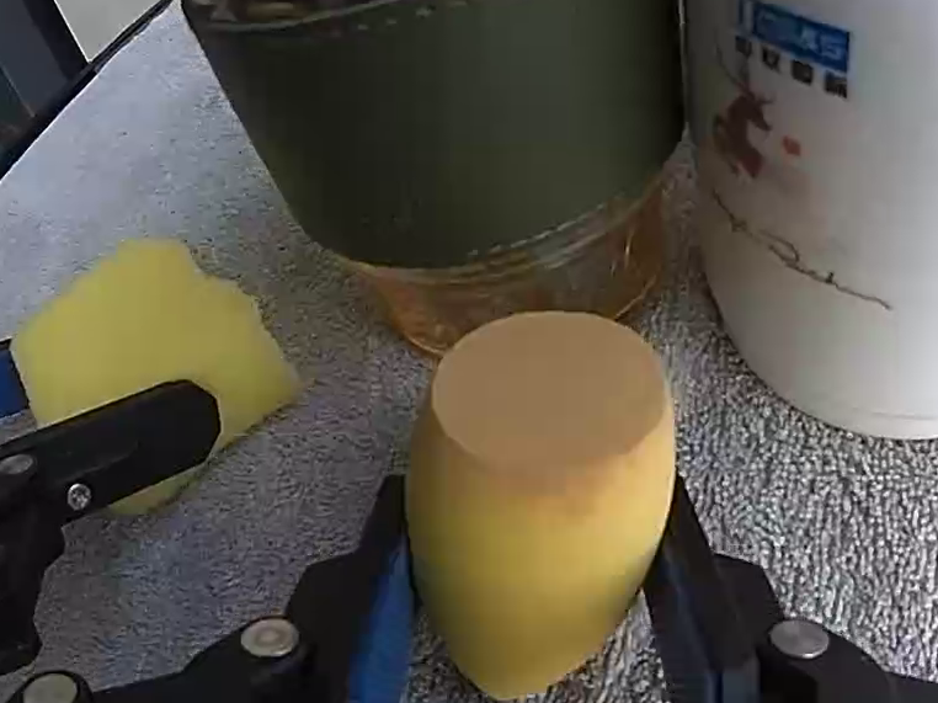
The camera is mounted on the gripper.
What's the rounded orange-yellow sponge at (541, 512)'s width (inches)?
1.4
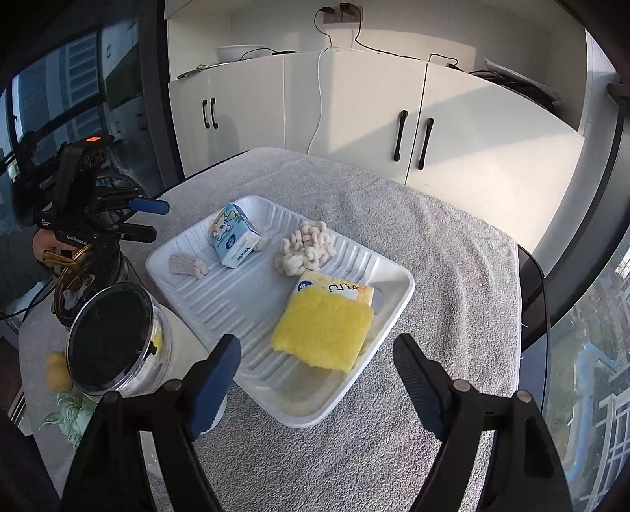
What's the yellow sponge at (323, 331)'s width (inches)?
2.6
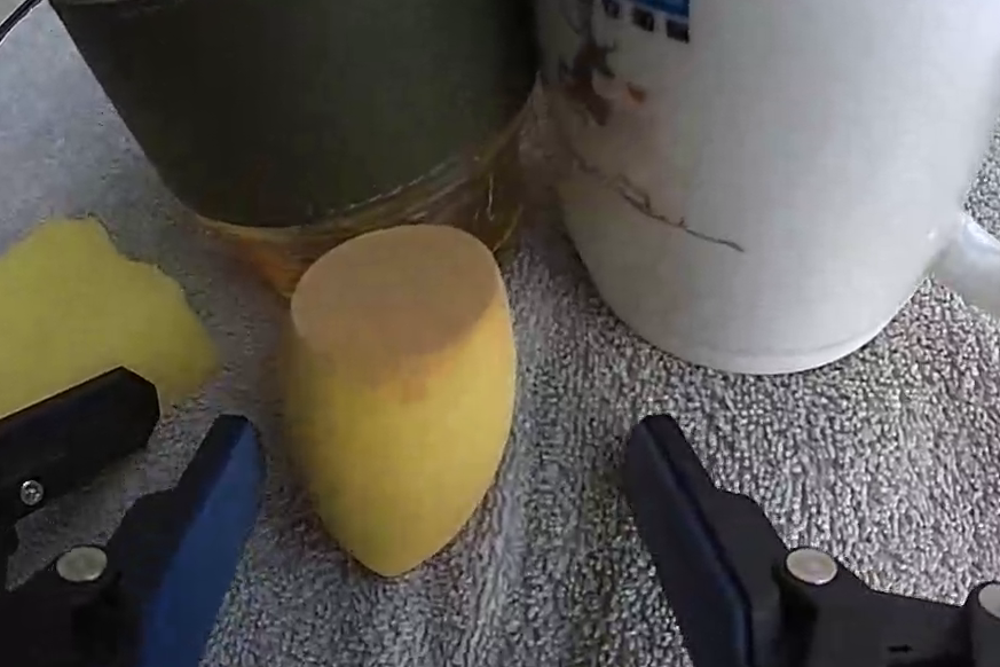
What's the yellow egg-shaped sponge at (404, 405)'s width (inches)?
1.4
